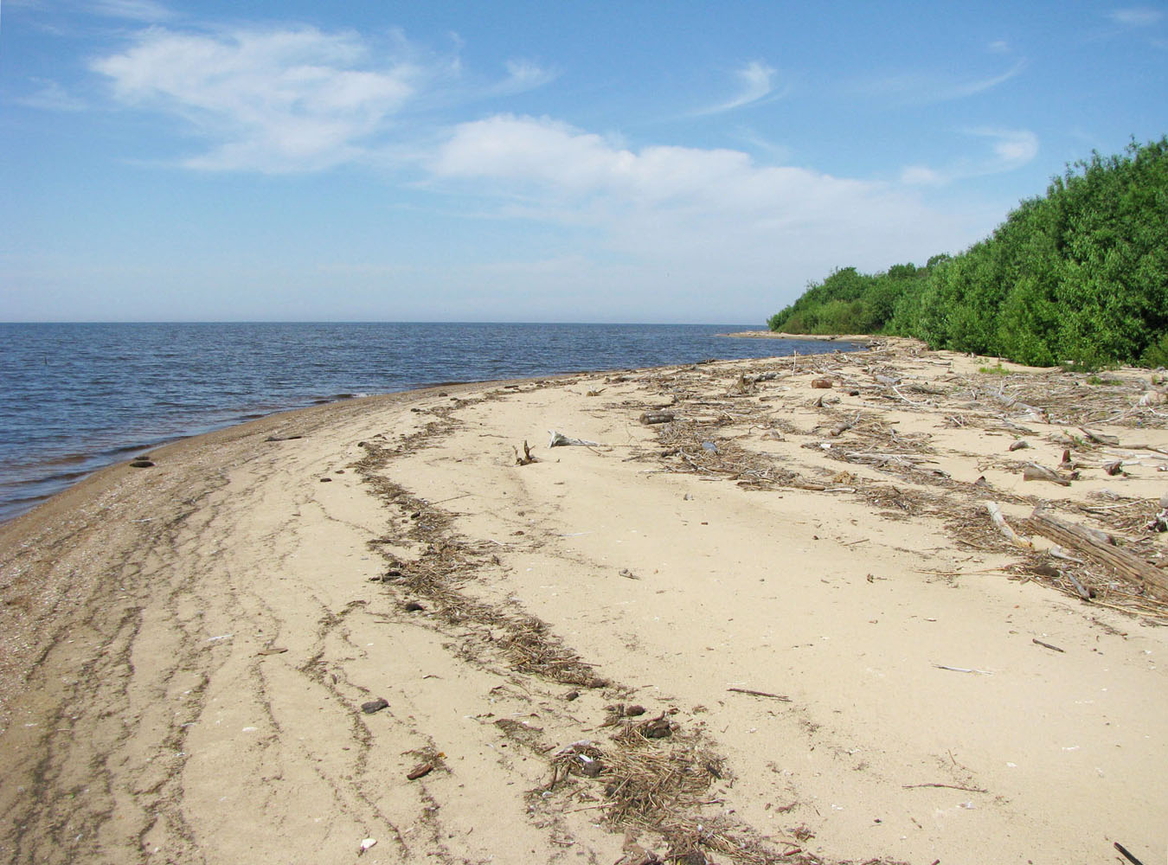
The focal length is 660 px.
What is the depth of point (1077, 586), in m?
4.91
